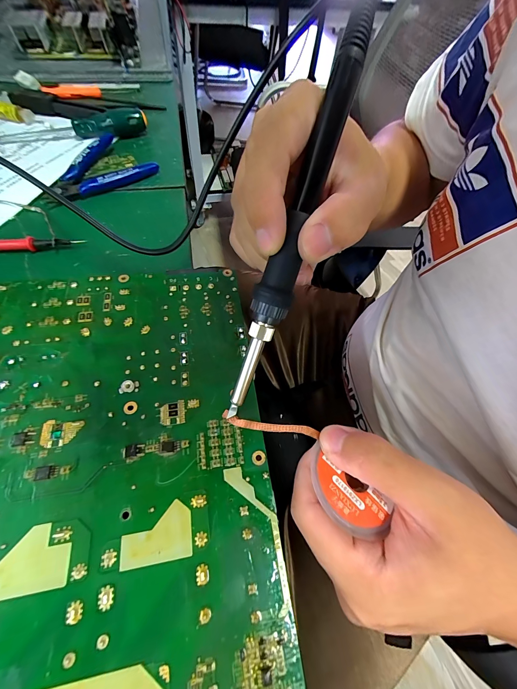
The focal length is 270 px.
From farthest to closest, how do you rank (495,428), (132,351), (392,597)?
(495,428) > (132,351) > (392,597)

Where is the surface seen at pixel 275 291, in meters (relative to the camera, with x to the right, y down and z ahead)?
(0.008, -0.026, 0.133)

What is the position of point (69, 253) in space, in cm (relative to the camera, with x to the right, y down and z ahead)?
(-17.9, -8.7, 25.8)

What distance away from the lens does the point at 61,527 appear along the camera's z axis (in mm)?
130

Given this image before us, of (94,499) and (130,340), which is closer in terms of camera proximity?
(94,499)

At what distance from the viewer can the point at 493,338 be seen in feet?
0.641

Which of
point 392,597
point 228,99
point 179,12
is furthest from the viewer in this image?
point 228,99

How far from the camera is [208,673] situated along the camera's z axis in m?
0.111

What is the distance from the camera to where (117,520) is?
0.438 feet

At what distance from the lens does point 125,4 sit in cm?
51.1

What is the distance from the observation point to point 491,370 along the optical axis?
197 mm

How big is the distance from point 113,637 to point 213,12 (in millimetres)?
1291

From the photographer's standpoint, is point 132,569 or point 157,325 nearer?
point 132,569

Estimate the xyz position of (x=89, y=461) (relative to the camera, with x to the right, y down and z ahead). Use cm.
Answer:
(-8.9, 6.2, 14.4)

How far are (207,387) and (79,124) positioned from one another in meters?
0.383

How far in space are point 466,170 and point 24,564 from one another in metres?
0.357

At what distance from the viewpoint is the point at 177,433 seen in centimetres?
15.6

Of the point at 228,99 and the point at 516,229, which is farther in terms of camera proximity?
the point at 228,99

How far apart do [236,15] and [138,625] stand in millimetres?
1295

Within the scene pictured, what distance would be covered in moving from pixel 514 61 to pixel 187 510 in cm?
33.9

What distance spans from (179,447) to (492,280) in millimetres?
239

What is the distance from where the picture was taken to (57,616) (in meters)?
0.116

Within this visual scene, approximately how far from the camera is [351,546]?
0.121m
